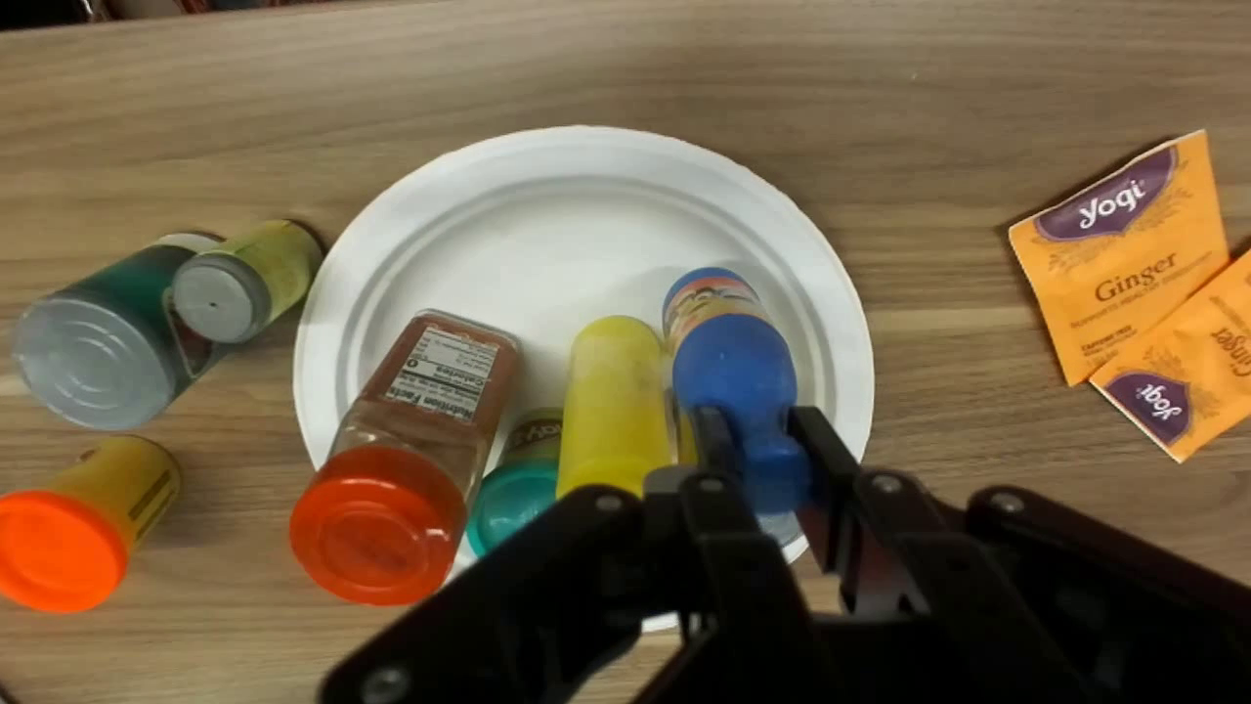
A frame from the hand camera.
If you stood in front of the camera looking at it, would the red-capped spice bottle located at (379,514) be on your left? No.
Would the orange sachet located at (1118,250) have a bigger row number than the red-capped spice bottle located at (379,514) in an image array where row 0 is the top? No.
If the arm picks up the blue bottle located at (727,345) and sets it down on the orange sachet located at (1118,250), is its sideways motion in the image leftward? No.
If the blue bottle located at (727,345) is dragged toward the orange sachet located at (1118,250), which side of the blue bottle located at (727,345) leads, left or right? Right.
